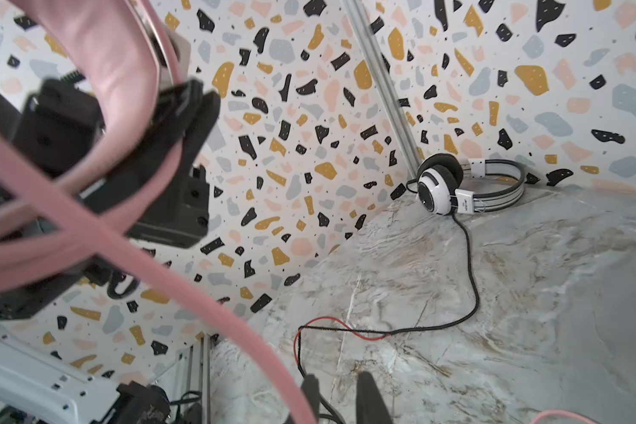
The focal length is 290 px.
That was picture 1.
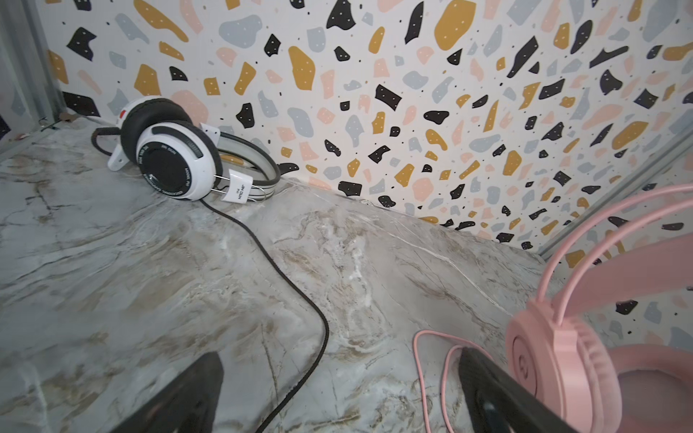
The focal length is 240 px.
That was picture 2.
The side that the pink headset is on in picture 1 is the left.
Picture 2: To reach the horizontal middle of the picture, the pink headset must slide left.
